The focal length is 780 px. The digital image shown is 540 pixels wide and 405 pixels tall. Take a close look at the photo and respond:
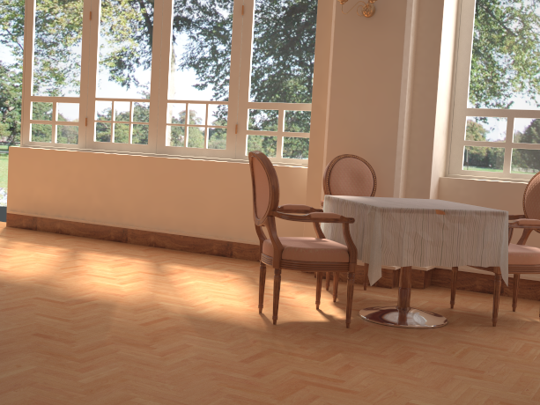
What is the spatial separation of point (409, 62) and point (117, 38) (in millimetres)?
3032

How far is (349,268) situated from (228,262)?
2.23m

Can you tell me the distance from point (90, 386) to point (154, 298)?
1.71 metres

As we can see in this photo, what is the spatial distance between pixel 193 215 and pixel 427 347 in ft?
10.5

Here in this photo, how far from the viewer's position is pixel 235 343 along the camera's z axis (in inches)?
148

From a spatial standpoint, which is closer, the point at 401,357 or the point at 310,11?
the point at 401,357

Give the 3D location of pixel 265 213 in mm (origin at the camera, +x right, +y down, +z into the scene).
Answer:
(-24, 59, 4180)

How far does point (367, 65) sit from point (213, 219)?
6.38ft

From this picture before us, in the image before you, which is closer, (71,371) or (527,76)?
(71,371)

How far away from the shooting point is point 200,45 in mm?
6810

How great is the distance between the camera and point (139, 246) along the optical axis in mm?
6944

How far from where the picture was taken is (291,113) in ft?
21.1

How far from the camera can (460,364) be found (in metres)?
3.62

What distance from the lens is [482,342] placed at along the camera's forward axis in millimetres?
4079

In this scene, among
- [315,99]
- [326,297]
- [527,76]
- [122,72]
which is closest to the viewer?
[326,297]

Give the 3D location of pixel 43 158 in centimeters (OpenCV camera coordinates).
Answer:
(-218, -43, 752)

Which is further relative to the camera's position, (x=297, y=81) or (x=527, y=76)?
(x=297, y=81)

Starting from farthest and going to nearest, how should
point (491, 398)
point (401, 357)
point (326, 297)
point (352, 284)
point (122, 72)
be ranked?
point (122, 72) > point (326, 297) > point (352, 284) > point (401, 357) > point (491, 398)

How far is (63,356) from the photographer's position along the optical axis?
3384 millimetres

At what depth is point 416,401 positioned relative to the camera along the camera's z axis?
9.99 feet

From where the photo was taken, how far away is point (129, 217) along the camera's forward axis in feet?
23.1

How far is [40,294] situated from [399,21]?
300 centimetres

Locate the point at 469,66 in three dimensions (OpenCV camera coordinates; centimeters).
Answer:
(146, -99, 571)
